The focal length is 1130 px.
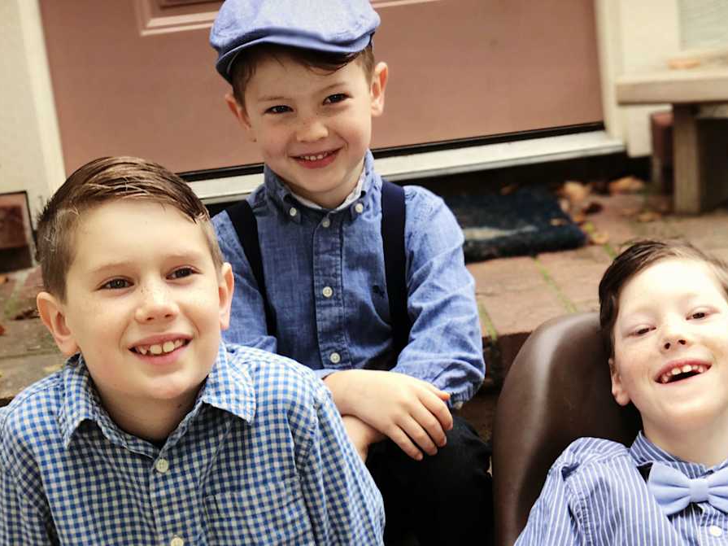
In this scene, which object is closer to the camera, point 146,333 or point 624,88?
point 146,333

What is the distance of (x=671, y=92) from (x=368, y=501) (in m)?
1.72

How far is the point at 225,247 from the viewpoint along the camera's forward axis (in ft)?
7.45

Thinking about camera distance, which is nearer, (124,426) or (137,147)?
(124,426)

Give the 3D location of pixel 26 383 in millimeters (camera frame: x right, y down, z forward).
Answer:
(-756, 248, 2564)

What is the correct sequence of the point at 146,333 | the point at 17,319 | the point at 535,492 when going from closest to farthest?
the point at 146,333
the point at 535,492
the point at 17,319

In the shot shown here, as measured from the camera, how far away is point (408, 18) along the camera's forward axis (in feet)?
10.3

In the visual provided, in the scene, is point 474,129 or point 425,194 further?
point 474,129

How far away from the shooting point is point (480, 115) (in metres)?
3.20

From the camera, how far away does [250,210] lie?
2.30m

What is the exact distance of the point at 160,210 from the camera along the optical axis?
177cm

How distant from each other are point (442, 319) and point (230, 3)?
729mm

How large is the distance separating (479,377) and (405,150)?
1060 mm

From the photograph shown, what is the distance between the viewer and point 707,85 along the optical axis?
10.1 feet

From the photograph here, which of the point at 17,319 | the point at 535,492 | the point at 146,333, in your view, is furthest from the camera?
the point at 17,319

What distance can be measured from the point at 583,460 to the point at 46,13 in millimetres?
1908

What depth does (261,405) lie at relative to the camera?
1.83 m

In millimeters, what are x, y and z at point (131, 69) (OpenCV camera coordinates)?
(-628, -550, 3083)

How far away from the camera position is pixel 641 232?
10.4 ft

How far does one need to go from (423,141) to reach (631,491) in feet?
4.82

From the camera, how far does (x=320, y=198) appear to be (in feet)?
7.39

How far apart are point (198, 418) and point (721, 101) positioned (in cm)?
191

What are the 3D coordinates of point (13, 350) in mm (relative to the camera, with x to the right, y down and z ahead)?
(-836, 184, 2732)
